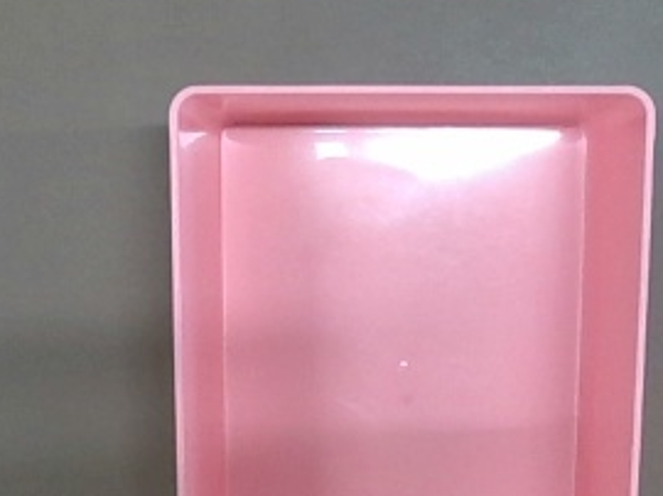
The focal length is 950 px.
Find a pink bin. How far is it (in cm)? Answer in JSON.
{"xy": [413, 261], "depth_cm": 57.8}
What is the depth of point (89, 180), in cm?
57.6
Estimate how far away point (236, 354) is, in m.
0.589
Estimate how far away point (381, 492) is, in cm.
59.8
